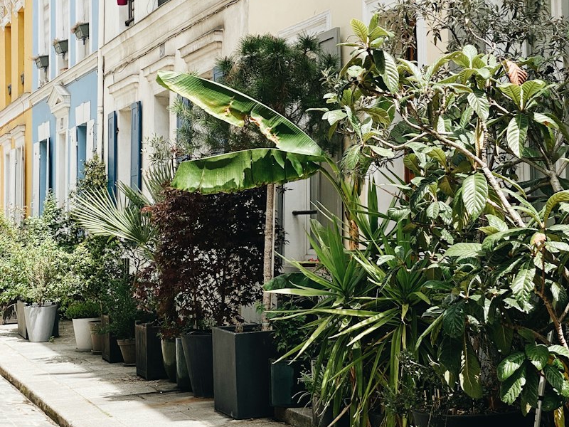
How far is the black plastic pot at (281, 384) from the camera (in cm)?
912.5
